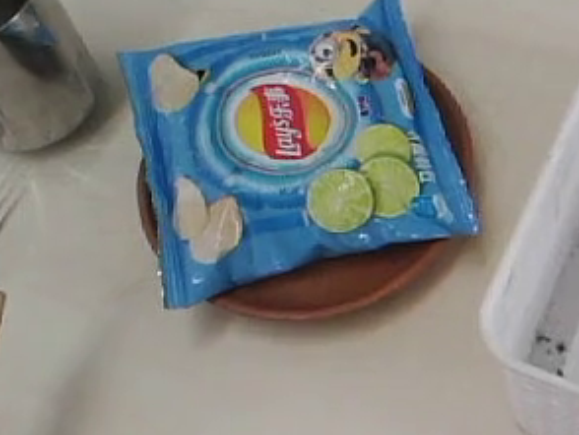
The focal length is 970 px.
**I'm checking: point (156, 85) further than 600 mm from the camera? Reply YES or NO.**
NO

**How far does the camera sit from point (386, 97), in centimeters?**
About 41.8 cm from the camera.

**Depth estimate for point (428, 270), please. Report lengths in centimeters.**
Maybe 41.8 cm.

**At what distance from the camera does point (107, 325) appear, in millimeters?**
That's 434 mm.

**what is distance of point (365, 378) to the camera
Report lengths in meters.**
0.399 m, roughly.

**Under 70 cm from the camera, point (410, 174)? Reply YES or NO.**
YES

